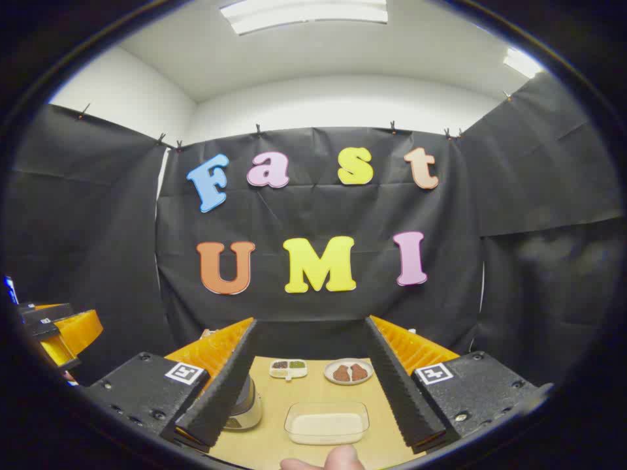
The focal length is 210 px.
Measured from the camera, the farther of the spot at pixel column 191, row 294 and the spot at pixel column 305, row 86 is the spot at pixel column 305, row 86.
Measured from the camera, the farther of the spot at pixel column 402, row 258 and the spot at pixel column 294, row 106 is the spot at pixel column 294, row 106.
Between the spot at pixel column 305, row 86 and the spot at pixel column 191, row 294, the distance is 206cm.
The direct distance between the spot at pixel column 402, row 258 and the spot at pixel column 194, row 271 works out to 109cm.
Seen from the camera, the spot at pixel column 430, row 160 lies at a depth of 106cm.
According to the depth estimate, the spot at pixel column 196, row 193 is 100cm from the camera.
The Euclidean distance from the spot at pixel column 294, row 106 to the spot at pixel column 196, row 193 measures 113cm.
